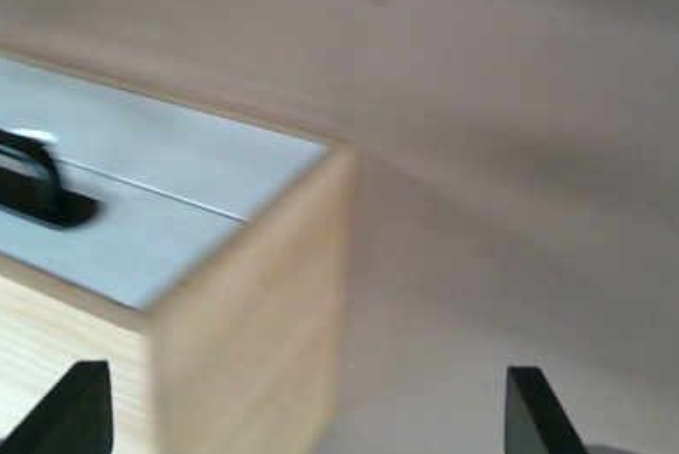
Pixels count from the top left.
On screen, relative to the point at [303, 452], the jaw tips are higher.
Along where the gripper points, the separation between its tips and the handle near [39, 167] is 19.1 cm.
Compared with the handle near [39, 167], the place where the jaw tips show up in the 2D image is lower.
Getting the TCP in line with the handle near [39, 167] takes 15.4 cm to the left and 2.1 cm up.
